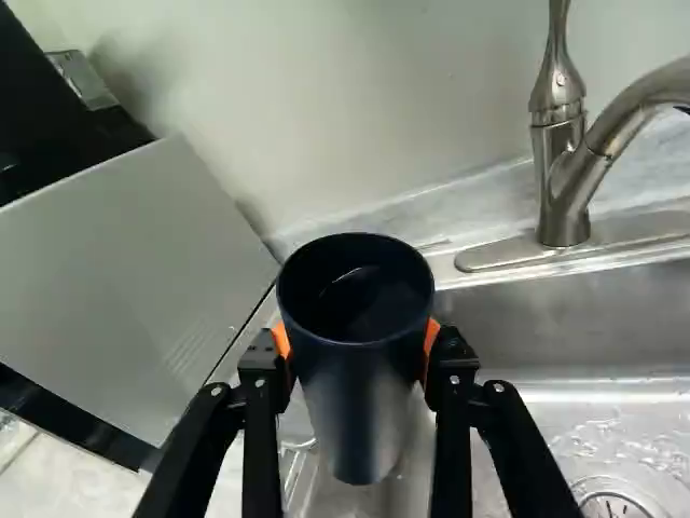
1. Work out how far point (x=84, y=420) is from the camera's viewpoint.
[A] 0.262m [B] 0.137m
[A]
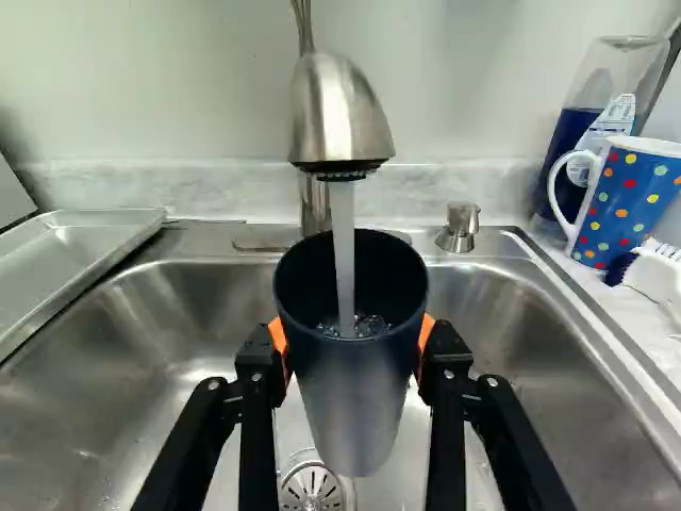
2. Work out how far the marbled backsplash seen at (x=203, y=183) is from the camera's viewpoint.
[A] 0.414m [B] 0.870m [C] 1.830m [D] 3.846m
[A]
